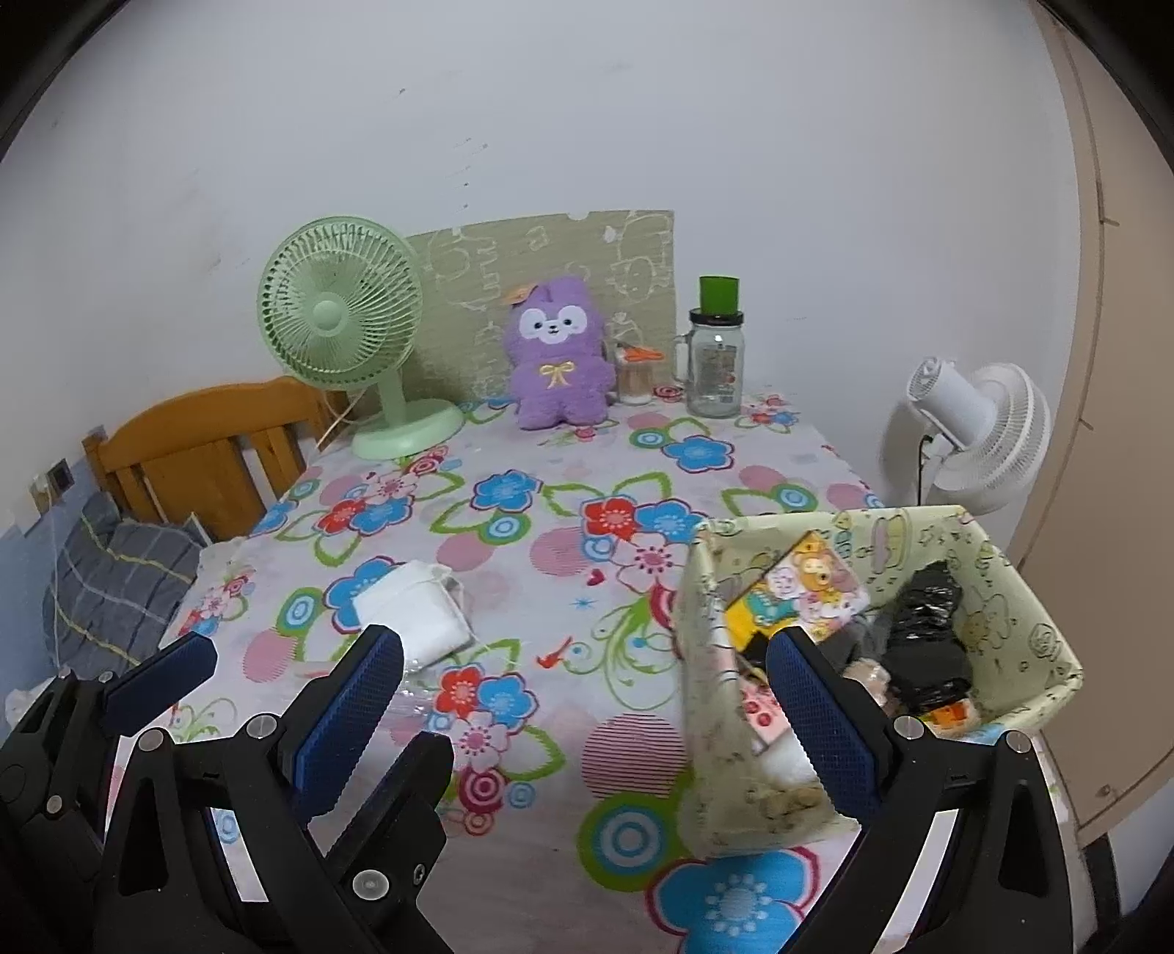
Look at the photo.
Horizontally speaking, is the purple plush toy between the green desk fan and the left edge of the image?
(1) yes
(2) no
2
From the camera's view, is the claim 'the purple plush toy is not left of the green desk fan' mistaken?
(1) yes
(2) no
2
